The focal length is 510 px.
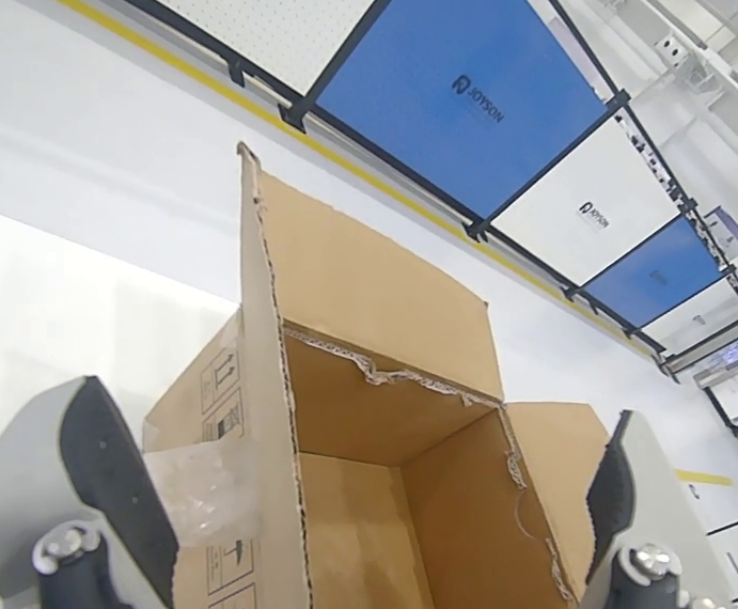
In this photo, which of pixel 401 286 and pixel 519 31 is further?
pixel 519 31

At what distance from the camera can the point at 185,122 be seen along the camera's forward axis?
192.6 centimetres

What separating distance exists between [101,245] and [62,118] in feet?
1.514

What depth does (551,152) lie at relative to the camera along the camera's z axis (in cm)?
306.8

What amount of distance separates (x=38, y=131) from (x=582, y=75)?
2451 mm

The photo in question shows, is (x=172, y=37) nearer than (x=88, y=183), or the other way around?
(x=88, y=183)

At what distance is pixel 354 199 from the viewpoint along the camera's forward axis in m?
2.514

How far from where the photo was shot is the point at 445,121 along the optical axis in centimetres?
277.5

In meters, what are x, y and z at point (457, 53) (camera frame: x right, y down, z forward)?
(0.405, -1.139, 2.520)

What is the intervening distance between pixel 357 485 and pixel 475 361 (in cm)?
17.7

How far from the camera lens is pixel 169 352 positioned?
18.60 inches

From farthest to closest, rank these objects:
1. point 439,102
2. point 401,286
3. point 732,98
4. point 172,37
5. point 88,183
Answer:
point 732,98 > point 439,102 > point 172,37 > point 88,183 > point 401,286

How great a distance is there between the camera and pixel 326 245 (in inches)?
16.17

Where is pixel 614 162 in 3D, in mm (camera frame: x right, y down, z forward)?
(1473, -843, 3205)

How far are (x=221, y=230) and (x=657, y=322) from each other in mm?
4502

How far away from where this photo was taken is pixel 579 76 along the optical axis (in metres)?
2.729

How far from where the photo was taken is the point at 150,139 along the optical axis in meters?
1.730

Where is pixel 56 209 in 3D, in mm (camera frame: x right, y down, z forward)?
(-779, -236, 1291)

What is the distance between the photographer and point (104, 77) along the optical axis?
68.99 inches

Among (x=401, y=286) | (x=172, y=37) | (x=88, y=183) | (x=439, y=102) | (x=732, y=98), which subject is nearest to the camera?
(x=401, y=286)

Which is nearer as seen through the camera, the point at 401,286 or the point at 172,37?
the point at 401,286

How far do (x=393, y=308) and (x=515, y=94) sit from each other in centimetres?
262.7

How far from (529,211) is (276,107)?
1723 millimetres
